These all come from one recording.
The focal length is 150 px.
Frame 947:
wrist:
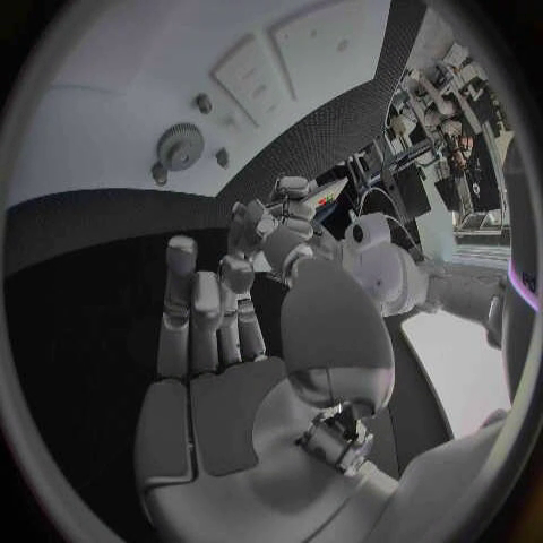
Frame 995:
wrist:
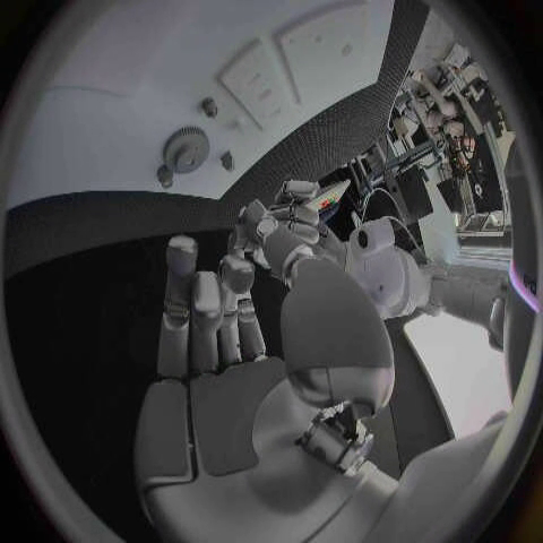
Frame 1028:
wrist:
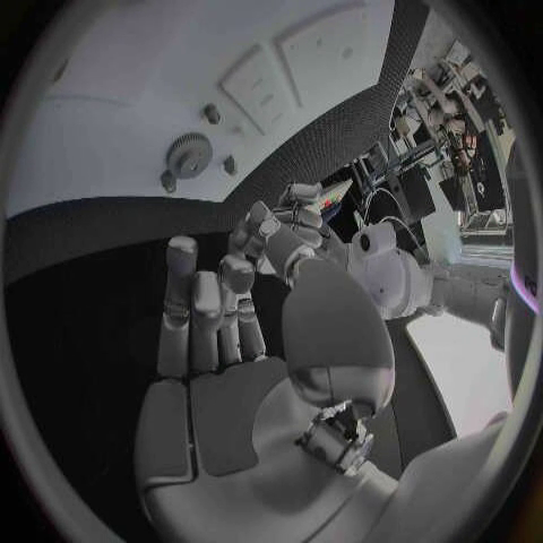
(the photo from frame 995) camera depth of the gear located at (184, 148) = 141 millimeters.
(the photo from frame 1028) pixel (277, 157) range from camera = 288 millimeters.
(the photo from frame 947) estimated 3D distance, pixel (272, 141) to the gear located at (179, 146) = 178 millimeters.
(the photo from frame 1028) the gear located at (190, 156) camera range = 151 millimeters.
